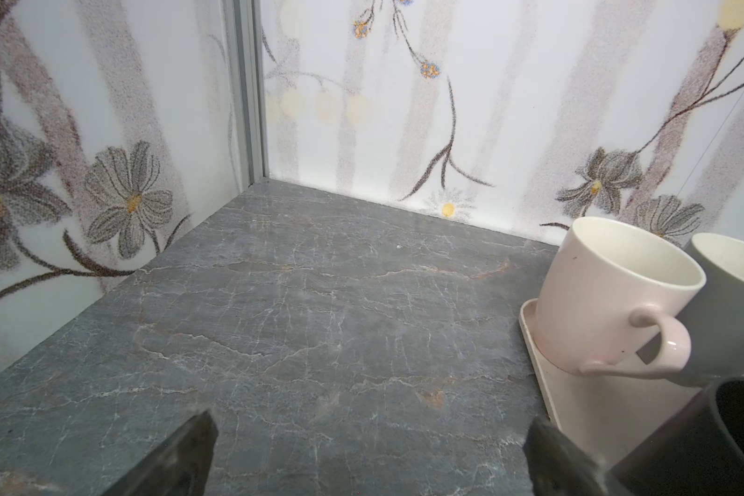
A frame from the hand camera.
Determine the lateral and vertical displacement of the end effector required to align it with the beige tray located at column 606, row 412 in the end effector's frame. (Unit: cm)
To line the gripper up with the beige tray located at column 606, row 412 in its own frame, it should move 16.9 centimetres to the right and 10.7 centimetres down.

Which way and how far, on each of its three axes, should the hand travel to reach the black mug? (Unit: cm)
14.2 centimetres to the right, 4.3 centimetres down and 1.2 centimetres forward in the hand's frame.

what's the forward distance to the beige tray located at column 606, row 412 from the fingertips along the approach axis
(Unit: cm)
8.6 centimetres forward.

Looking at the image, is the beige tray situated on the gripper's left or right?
Right.

